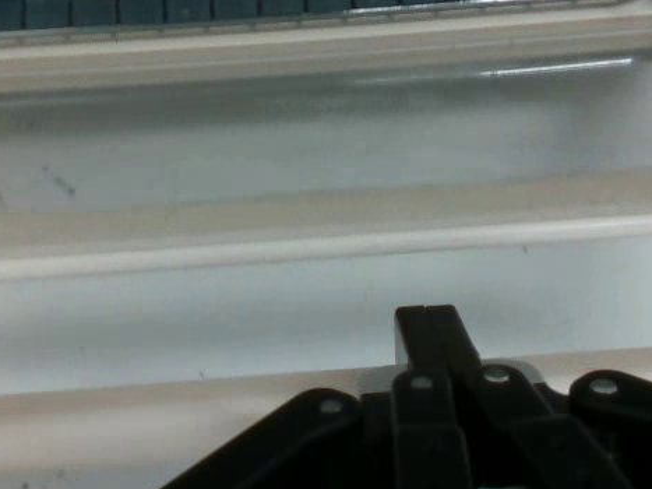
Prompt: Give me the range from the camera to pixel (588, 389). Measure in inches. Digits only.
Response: 5.7

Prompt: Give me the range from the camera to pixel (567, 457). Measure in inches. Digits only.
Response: 4.5

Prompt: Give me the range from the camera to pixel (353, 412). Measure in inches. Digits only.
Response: 5.4

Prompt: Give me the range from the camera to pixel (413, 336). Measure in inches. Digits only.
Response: 6.8

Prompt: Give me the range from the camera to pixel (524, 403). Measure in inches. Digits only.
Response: 5.4

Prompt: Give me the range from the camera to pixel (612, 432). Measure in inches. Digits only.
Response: 5.5

